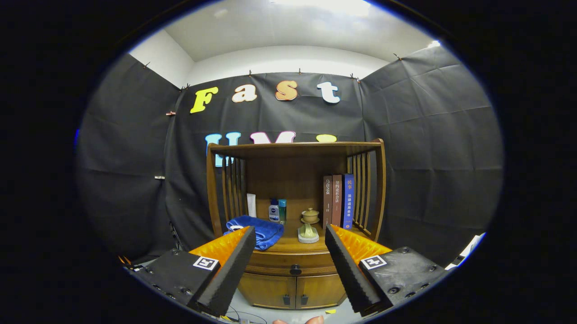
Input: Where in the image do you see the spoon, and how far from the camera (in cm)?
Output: no spoon in this image
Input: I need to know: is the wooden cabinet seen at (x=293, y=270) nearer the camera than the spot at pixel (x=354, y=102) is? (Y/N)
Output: Y
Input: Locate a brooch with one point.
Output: not in frame
